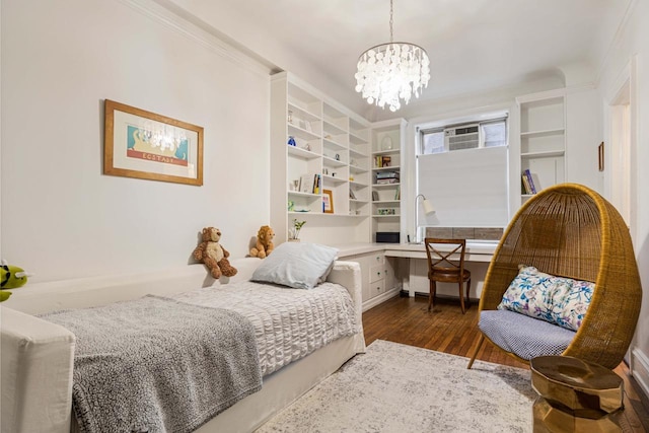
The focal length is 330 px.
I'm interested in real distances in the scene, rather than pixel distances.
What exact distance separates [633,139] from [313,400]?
104 inches

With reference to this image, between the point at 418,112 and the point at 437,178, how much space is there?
1021 mm

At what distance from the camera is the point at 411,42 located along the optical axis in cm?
316

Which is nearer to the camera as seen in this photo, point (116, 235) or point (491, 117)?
point (116, 235)

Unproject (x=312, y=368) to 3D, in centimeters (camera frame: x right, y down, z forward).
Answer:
(-7, 91, 198)

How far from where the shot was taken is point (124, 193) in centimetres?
211

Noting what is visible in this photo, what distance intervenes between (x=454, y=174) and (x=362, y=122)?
140 cm

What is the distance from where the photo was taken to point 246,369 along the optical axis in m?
1.48

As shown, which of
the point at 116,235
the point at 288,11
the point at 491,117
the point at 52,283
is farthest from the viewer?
the point at 491,117

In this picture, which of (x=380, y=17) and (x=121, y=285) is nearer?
(x=121, y=285)

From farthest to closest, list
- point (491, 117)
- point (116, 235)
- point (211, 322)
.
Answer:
point (491, 117)
point (116, 235)
point (211, 322)

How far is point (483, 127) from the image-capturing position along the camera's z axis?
434cm

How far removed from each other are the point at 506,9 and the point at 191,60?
8.27 ft

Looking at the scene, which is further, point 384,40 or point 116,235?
point 384,40

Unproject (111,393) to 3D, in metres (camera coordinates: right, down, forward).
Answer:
(-0.65, 0.54, 1.01)

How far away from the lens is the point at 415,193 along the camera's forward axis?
180 inches

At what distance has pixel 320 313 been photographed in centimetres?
203

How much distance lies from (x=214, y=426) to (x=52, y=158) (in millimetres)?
1615

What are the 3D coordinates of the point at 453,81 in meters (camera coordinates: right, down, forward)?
(1.56, -1.63, 4.01)

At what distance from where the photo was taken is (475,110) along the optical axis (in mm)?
4137

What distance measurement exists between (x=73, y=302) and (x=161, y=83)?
4.99 ft

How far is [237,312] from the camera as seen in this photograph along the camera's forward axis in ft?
5.26

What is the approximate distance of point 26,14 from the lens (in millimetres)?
1724
